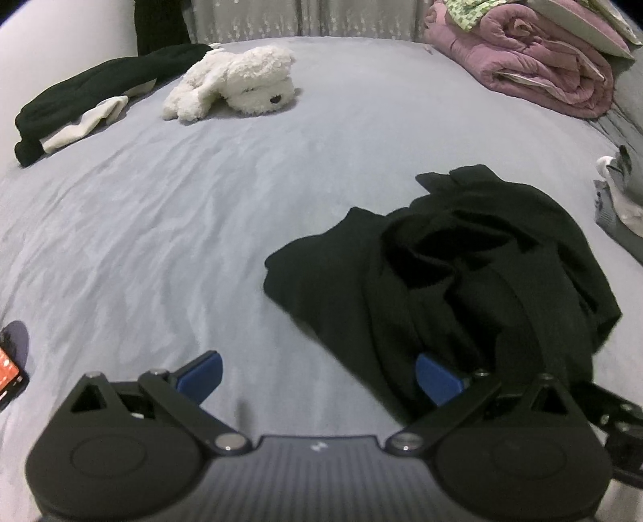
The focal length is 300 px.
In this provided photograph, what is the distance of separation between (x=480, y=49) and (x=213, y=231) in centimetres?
88.9

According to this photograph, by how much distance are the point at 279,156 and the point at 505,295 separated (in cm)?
30.9

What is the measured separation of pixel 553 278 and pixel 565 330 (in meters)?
0.029

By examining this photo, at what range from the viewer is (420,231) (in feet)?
0.534

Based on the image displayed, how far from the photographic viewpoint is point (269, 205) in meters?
0.292

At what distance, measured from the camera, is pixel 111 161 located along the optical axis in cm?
38.3

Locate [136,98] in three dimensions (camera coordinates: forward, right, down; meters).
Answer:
(0.629, -0.526, -0.539)

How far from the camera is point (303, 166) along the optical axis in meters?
0.331

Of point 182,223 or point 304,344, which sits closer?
point 304,344

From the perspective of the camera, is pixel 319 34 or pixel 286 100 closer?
pixel 286 100

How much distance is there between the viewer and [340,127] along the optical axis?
39.4cm

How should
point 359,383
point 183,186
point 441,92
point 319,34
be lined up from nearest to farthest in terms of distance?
point 359,383 → point 183,186 → point 441,92 → point 319,34

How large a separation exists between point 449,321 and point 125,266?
27.6 cm

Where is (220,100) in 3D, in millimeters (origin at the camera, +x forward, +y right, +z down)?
(472, -187, -348)

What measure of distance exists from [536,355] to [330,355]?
0.430 feet

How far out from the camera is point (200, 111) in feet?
1.396

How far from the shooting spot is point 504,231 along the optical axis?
0.508 ft

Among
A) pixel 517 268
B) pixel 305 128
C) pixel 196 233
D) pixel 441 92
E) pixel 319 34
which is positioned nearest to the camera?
pixel 517 268

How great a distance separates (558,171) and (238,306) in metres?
0.512

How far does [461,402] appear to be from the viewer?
0.243 ft

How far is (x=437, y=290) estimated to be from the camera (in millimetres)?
152

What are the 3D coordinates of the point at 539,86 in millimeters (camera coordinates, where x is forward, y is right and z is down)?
(535, 622, -558)

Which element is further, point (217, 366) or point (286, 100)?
point (286, 100)
